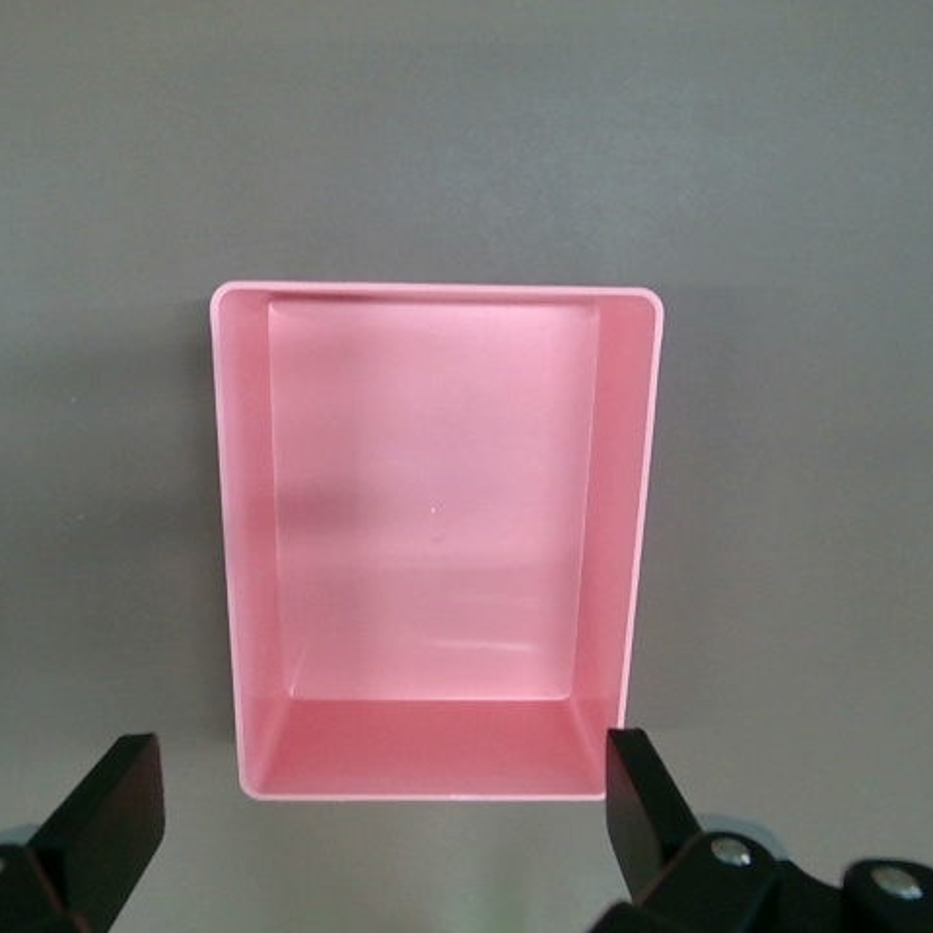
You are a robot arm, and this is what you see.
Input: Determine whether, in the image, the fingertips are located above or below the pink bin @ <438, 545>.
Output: below
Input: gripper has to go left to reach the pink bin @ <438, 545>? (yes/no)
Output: no
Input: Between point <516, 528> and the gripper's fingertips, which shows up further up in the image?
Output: point <516, 528>
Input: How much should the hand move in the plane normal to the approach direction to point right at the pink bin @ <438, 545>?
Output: right 1.7 cm; down 3.8 cm
